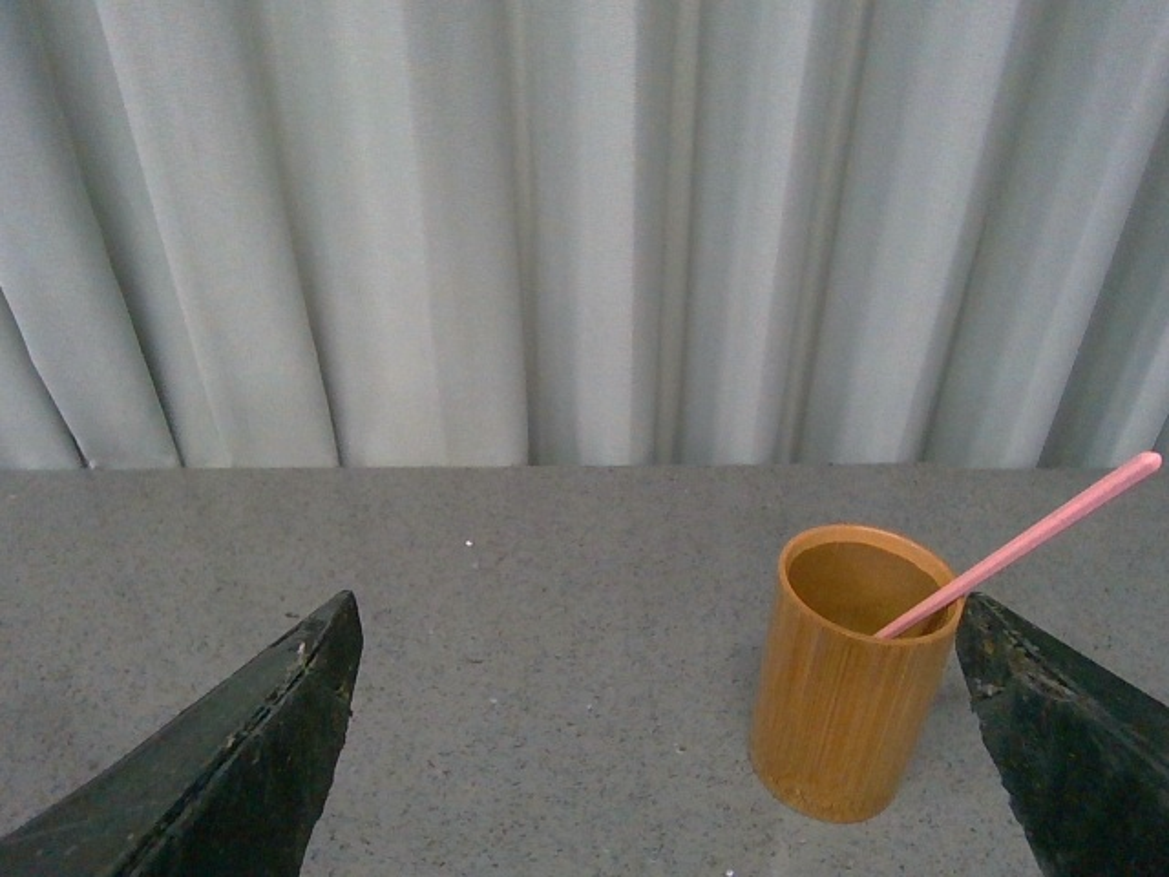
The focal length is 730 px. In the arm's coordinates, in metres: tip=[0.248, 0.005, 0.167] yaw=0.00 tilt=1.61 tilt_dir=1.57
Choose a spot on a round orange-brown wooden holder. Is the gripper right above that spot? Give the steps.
Round orange-brown wooden holder: pixel (846, 695)
Where the gripper would land: below the image
Error right in the image: about 0.103 m
Error up in the image: about 0.158 m
Image right, in the arm's axes = (cos(yaw), sin(yaw)) = (cos(0.00), sin(0.00)) = (1.000, 0.000)
Image up, in the arm's axes = (-sin(yaw), cos(yaw)) = (0.000, 1.000)
Move = error right * image right + error up * image up = 0.103 * (1.000, 0.000) + 0.158 * (0.000, 1.000) = (0.103, 0.158) m
New position = tip + move = (0.248, 0.005) + (0.103, 0.158) = (0.351, 0.163) m
Distance to move = sqrt(0.103^2 + 0.158^2) = 0.189 m
Lined up (within 0.02 m)? 0.189 >= 0.02, so no
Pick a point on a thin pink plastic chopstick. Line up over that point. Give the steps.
Thin pink plastic chopstick: pixel (1000, 556)
Where the gripper would land: below the image
Error right in the image: about 0.165 m
Error up in the image: about 0.173 m
Image right, in the arm's axes = (cos(yaw), sin(yaw)) = (cos(0.00), sin(0.00)) = (1.000, 0.000)
Image up, in the arm's axes = (-sin(yaw), cos(yaw)) = (0.000, 1.000)
Move = error right * image right + error up * image up = 0.165 * (1.000, 0.000) + 0.173 * (0.000, 1.000) = (0.165, 0.173) m
New position = tip + move = (0.248, 0.005) + (0.165, 0.173) = (0.413, 0.178) m
Distance to move = sqrt(0.165^2 + 0.173^2) = 0.239 m
Lined up to begin with (within 0.02 m)? 0.239 >= 0.02, so no
